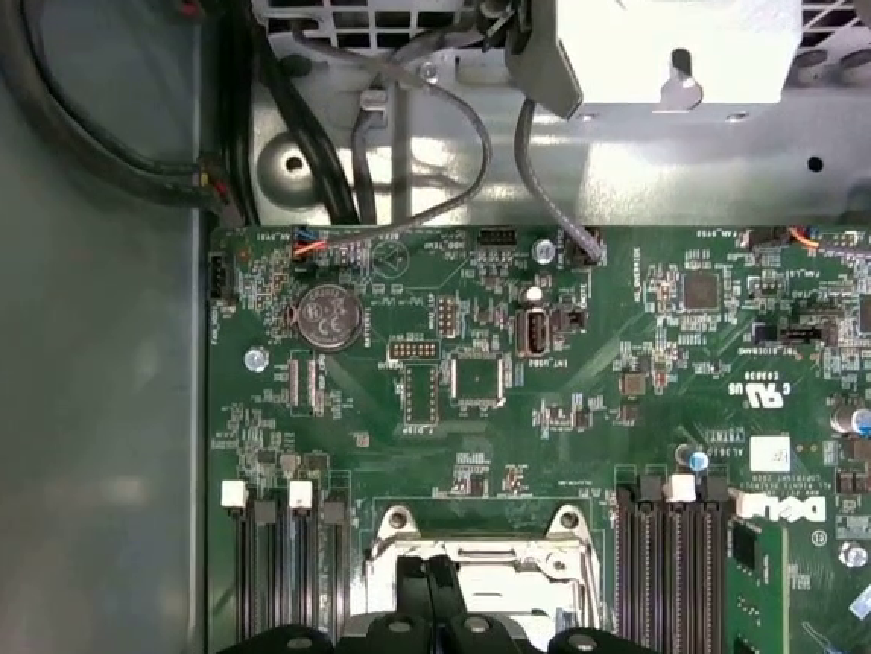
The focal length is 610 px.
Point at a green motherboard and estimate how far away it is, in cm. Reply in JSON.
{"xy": [443, 384], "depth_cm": 19.7}
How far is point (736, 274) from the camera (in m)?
0.196
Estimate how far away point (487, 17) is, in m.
0.141
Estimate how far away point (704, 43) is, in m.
0.116
